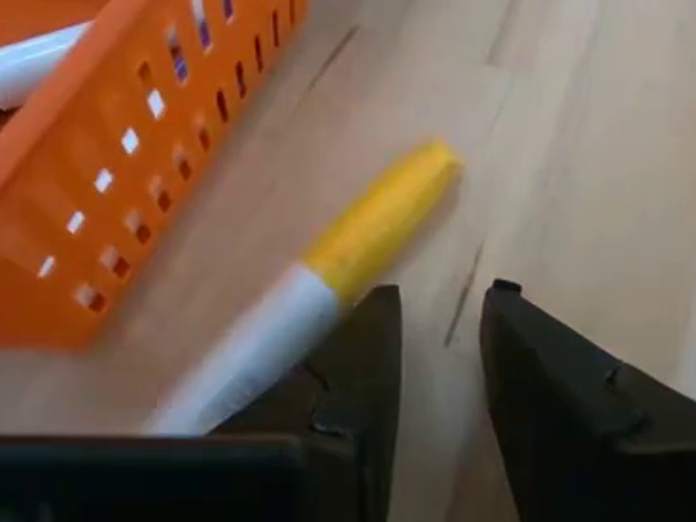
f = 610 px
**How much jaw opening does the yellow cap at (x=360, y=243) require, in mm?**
12 mm

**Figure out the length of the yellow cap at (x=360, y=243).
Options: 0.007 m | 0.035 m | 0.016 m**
0.035 m

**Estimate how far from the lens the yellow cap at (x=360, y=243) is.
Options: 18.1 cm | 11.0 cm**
11.0 cm

